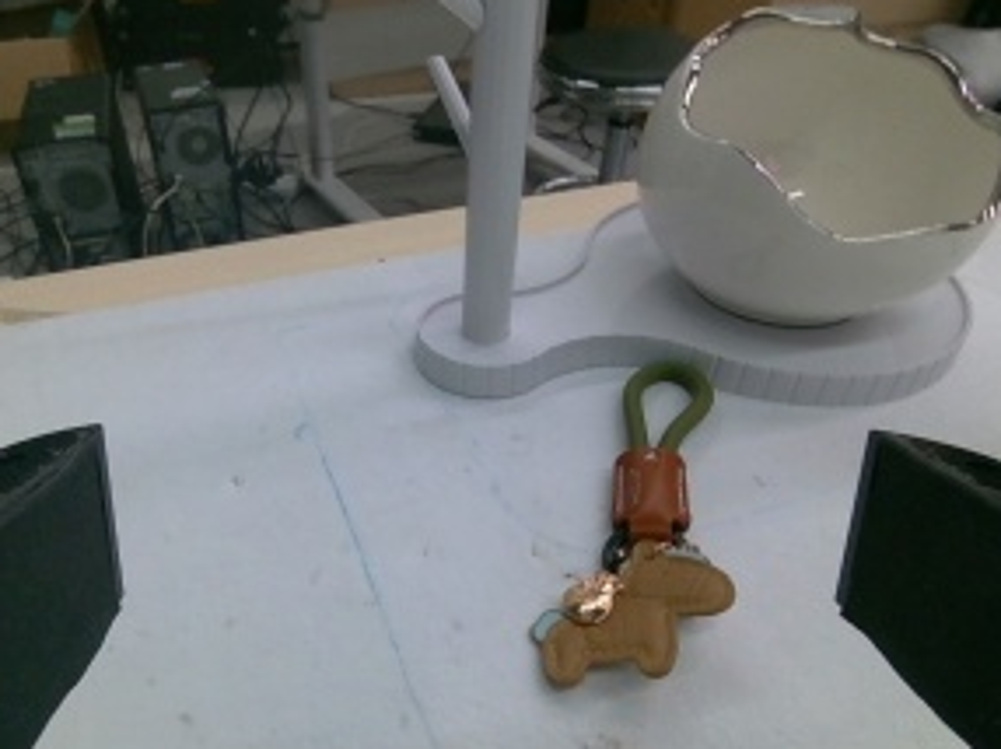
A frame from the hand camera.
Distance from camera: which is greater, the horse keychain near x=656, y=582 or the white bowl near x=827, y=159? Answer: It would be the white bowl.
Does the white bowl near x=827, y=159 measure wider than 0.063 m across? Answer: Yes
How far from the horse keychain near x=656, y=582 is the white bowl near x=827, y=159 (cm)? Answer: Roughly 23.4 cm.
